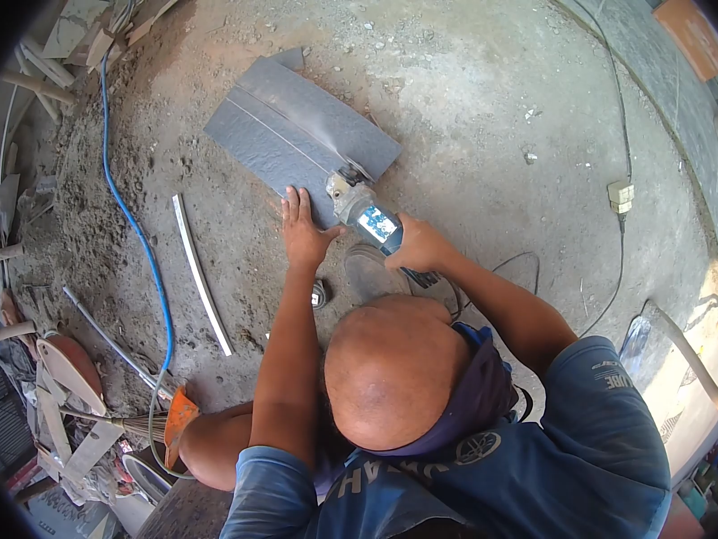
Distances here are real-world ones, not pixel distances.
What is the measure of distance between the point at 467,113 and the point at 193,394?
1.18 m

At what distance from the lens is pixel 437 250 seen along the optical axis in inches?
15.28

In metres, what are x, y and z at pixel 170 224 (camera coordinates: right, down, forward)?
(-0.572, -0.139, 0.687)

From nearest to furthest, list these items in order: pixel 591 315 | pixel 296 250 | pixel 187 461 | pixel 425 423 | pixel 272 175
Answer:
pixel 425 423 < pixel 187 461 < pixel 296 250 < pixel 272 175 < pixel 591 315

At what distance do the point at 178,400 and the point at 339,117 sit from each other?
928mm

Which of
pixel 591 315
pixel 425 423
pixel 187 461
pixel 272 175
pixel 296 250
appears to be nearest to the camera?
pixel 425 423

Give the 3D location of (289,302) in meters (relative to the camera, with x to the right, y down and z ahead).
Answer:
(-0.102, 0.048, 0.395)

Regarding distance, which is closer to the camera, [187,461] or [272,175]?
[187,461]

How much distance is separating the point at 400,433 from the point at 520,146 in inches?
24.55

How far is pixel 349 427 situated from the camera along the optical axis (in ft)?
0.58

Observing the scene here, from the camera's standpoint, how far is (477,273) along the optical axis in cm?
35.7

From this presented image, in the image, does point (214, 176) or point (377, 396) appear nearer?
point (377, 396)

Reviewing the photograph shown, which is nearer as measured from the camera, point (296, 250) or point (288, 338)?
point (288, 338)

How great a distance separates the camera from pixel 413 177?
0.57 m

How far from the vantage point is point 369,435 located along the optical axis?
172mm

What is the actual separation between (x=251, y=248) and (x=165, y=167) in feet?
1.34

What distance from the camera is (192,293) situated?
28.17 inches

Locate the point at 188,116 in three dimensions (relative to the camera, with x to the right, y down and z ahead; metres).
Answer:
(-0.505, -0.447, 0.602)

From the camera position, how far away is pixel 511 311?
0.31m

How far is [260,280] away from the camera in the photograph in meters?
0.67

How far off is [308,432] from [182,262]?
64.6 cm

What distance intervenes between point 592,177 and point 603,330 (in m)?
0.46

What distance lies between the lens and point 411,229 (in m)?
0.42
